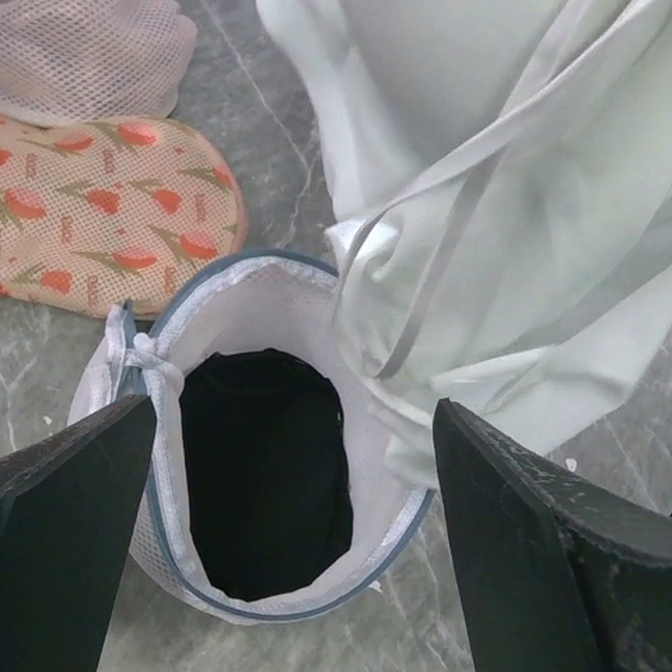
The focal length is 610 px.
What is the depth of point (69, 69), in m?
0.45
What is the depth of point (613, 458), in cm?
45.1
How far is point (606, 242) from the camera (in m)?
0.17
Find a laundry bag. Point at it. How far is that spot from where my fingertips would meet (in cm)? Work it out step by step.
Where the fingertips would meet: at (292, 411), depth ≈ 14.9 cm
Laundry bag: at (280, 517), depth ≈ 35.8 cm
Ahead = object depth - fingertip depth = 35.8 - 14.9 = 20.9 cm
Right of the fingertips ≈ -1.6 cm
Down from the fingertips ≈ 8.8 cm
Total distance = √(ahead² + right² + down²) = √(20.9² + (-1.6)² + 8.8²) = 22.7 cm
